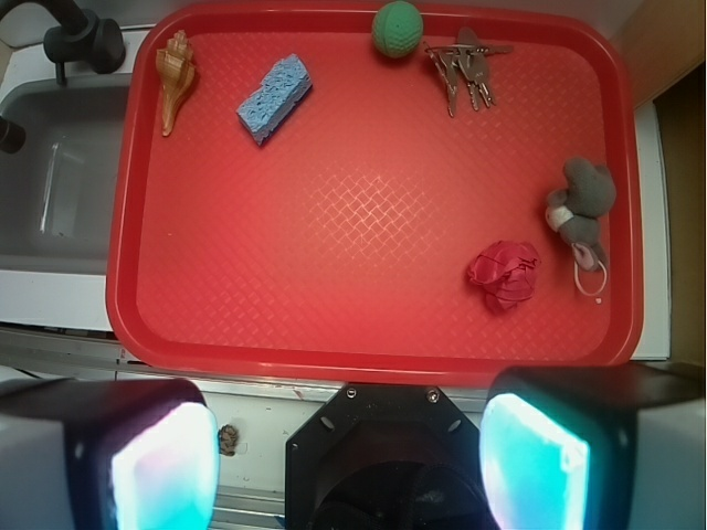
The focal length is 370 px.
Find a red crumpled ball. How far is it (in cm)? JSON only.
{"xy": [504, 274], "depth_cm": 25.5}
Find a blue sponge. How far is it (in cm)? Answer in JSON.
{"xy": [274, 97], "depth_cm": 27.9}
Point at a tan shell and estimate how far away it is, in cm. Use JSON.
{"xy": [175, 76], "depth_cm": 28.8}
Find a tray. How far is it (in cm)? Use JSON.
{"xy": [331, 220], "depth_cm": 28.9}
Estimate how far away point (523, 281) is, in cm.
25.6
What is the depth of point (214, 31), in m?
0.31
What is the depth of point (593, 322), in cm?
27.6
